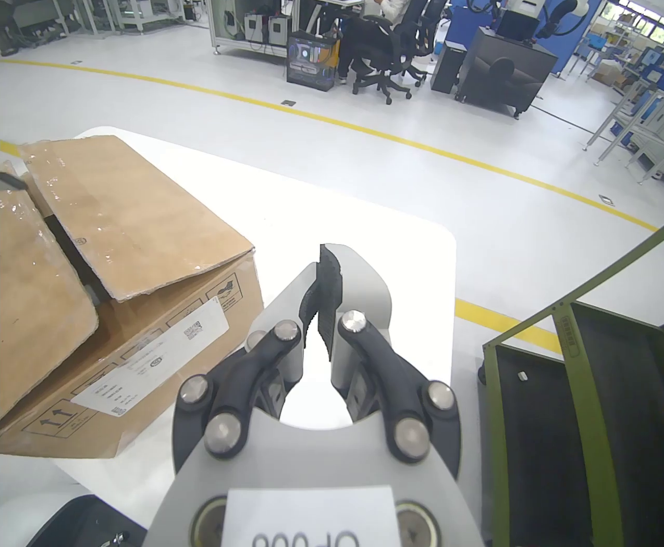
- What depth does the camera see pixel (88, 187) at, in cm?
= 23.3
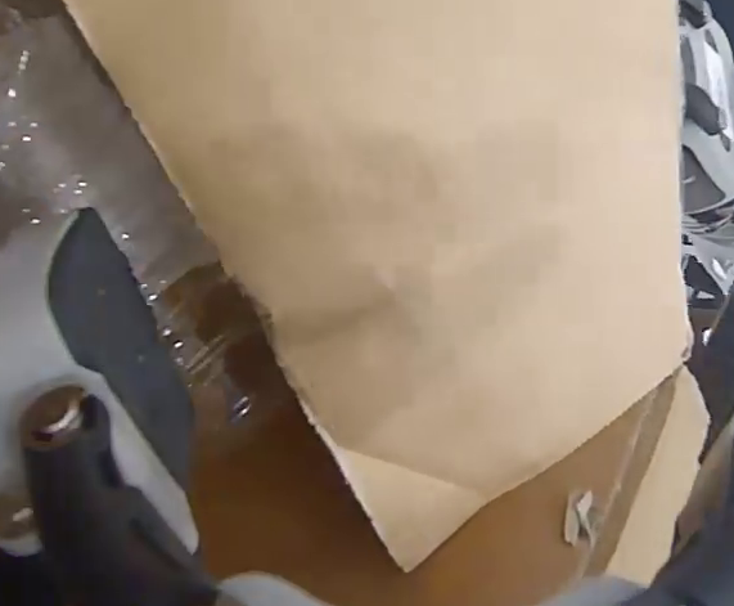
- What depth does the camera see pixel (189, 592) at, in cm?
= 6.8
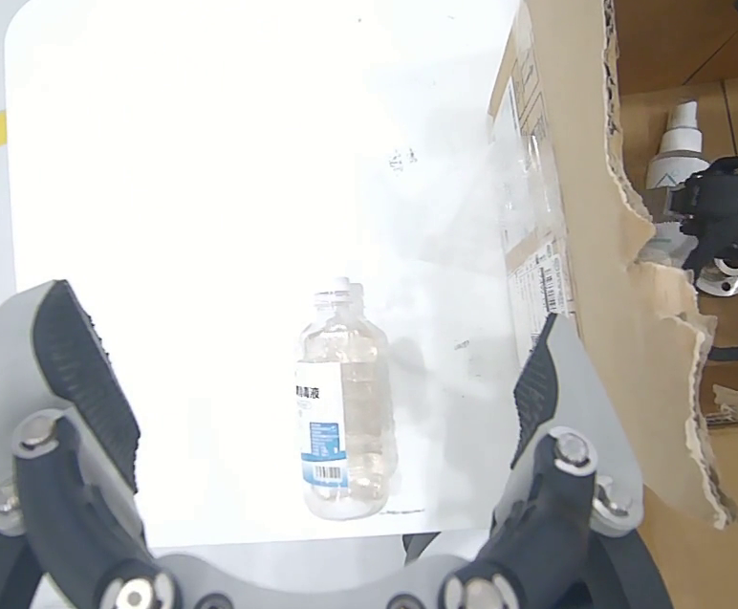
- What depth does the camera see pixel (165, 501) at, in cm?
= 41.7
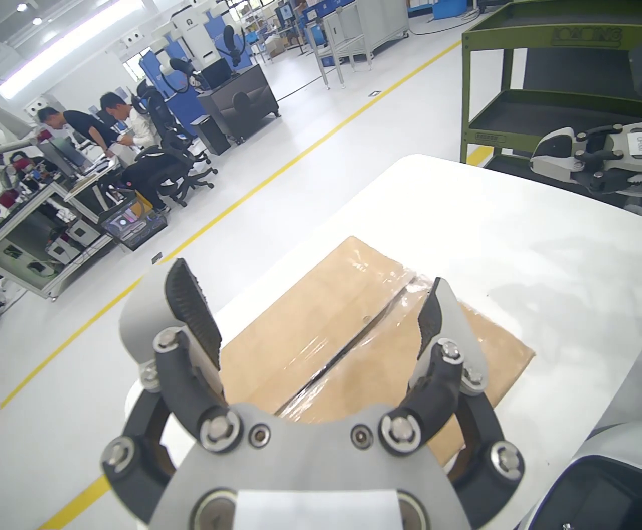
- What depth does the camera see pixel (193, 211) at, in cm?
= 252.1
